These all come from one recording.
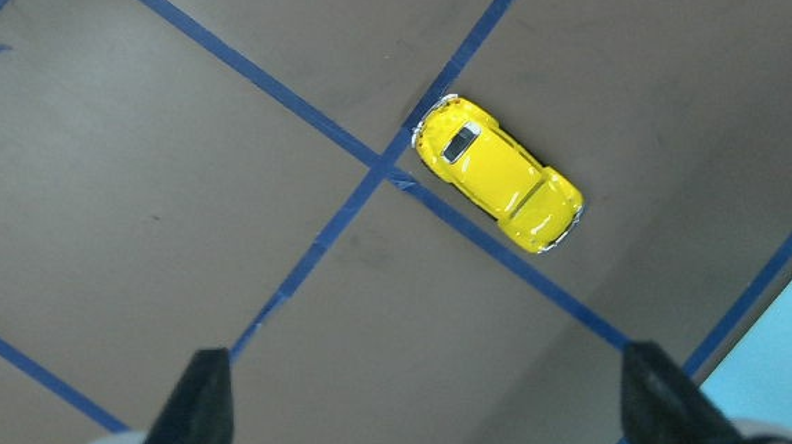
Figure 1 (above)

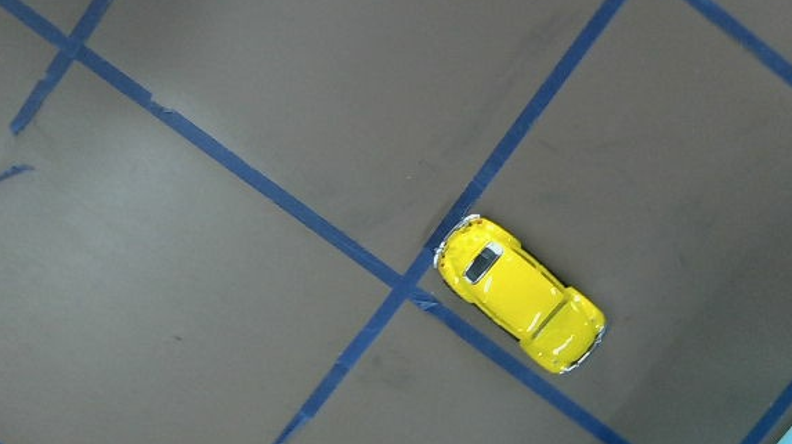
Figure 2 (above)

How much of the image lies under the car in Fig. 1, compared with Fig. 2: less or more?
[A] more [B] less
A
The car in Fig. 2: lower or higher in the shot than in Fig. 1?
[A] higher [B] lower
B
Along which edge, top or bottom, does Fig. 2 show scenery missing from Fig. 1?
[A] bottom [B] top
B
